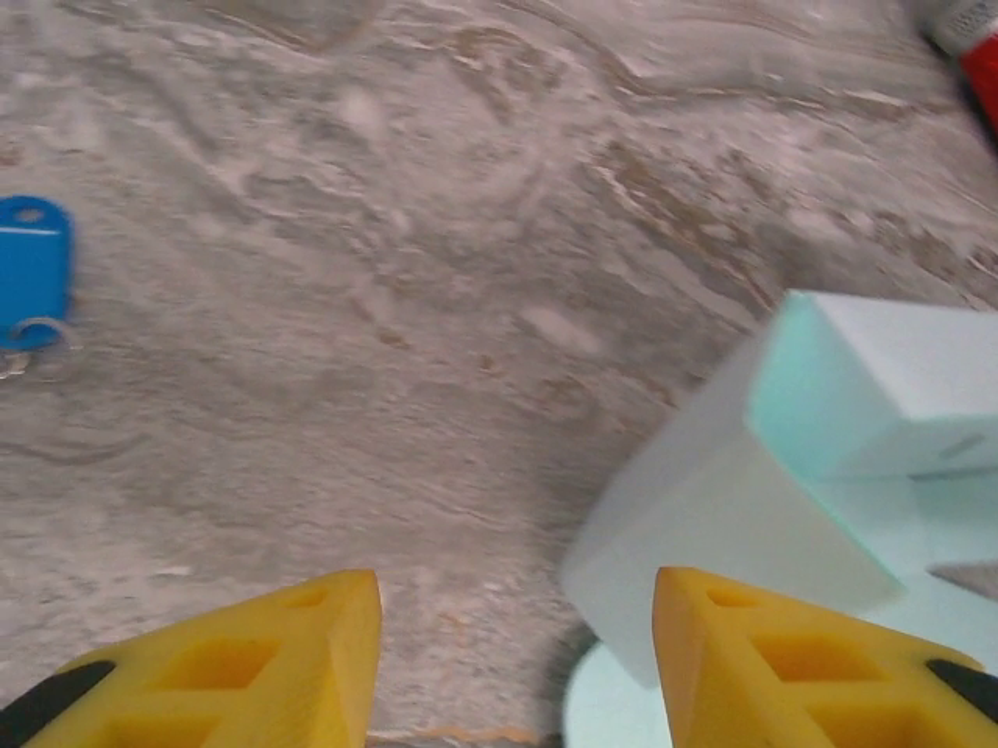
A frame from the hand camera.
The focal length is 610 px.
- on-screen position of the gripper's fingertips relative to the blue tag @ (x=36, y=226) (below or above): below
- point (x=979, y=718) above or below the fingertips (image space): below
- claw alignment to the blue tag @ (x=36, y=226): left: 140mm / up: 35mm
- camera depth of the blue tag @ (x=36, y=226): 176mm
